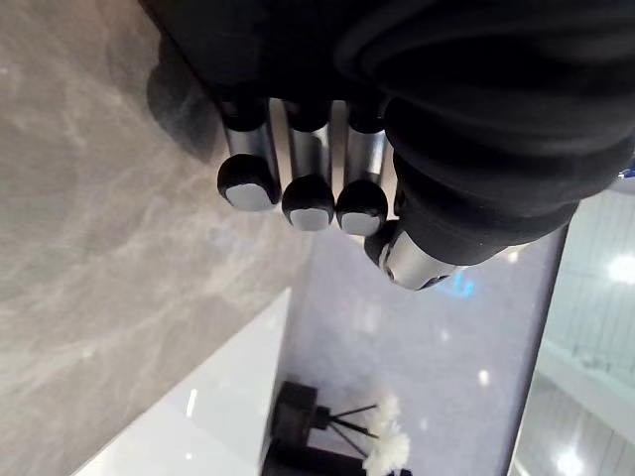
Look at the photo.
measured depth of the spot at pixel column 176, row 231	0.10 metres
the spot at pixel column 211, row 198 rearward offset from the spot at pixel column 76, row 230	0.05 metres
measured depth of the spot at pixel column 367, row 138	0.09 metres
the spot at pixel column 410, row 261 vs the spot at pixel column 21, row 325 nearer	the spot at pixel column 21, row 325
3D distance between the spot at pixel column 76, row 230 and the spot at pixel column 410, row 261	0.09 metres
the spot at pixel column 143, row 141 camera distance	0.08 metres
